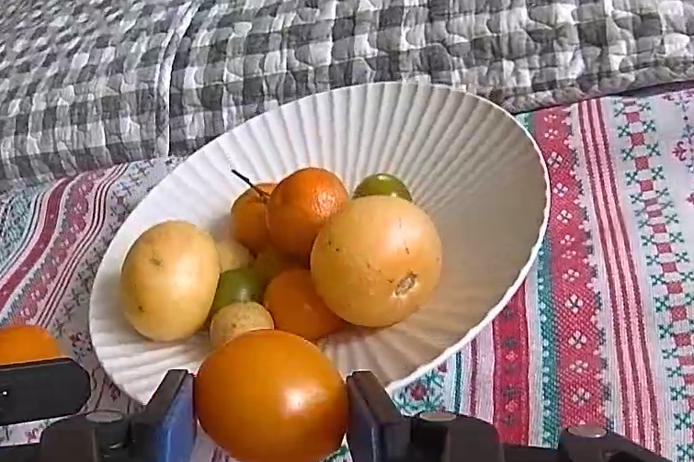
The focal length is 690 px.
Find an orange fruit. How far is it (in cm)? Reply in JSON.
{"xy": [292, 299], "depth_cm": 27.1}
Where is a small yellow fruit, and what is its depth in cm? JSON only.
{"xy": [170, 270], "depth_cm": 27.2}
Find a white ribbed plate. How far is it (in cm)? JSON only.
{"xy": [471, 166], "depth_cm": 30.0}
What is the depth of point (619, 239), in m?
0.259
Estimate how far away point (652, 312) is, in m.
0.228
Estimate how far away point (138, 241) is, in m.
0.281
